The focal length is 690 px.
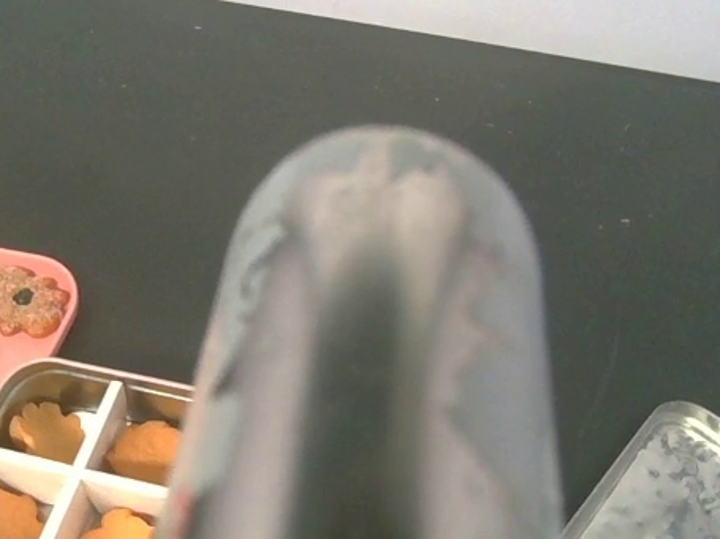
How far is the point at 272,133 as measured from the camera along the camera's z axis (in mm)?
481

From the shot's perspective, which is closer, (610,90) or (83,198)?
(83,198)

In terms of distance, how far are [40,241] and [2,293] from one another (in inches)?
1.99

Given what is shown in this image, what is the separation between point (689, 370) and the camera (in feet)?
1.26

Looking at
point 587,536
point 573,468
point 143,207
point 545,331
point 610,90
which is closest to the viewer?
point 587,536

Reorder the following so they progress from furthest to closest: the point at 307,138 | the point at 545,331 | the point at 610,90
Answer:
1. the point at 610,90
2. the point at 307,138
3. the point at 545,331

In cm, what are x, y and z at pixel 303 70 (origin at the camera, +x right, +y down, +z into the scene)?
(-4.5, -15.5, 53.1)

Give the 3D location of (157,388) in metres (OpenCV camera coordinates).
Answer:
(-0.091, 0.053, 0.304)

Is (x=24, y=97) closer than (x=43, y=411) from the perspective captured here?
No

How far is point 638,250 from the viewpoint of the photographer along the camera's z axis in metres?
0.44

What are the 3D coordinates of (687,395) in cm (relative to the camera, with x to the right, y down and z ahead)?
(17.5, 6.8, 37.5)

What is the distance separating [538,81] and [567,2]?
0.227ft

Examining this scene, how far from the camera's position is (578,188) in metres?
0.47

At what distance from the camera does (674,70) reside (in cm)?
57.6

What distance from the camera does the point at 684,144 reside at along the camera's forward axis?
20.05 inches

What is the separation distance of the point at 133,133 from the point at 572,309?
31.3 centimetres

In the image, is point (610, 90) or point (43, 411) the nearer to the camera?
point (43, 411)

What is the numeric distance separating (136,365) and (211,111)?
8.46 inches

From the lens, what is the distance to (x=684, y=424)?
0.36 metres

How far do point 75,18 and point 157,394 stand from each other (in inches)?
15.49

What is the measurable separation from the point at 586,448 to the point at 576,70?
0.33 metres

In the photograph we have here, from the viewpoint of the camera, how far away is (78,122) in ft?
1.55

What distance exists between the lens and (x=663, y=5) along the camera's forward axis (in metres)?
0.54
